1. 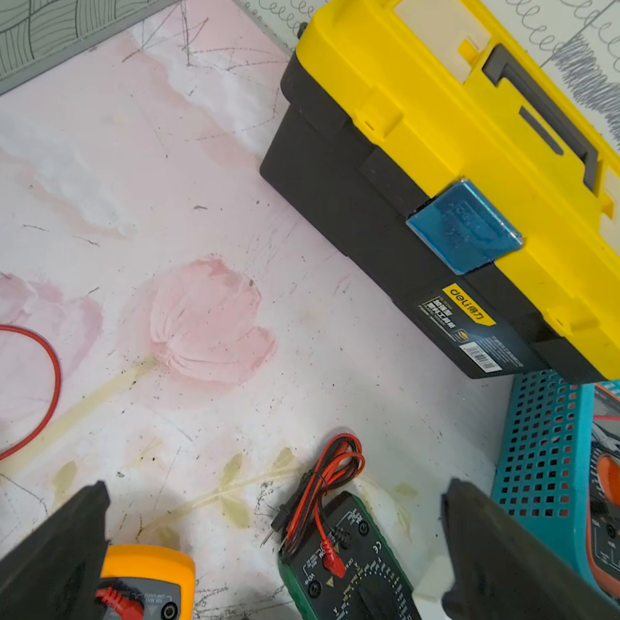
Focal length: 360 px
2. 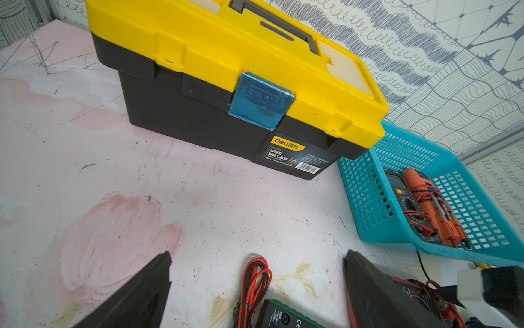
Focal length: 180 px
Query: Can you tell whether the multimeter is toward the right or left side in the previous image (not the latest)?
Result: left
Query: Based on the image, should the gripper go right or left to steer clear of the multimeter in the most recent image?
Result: left
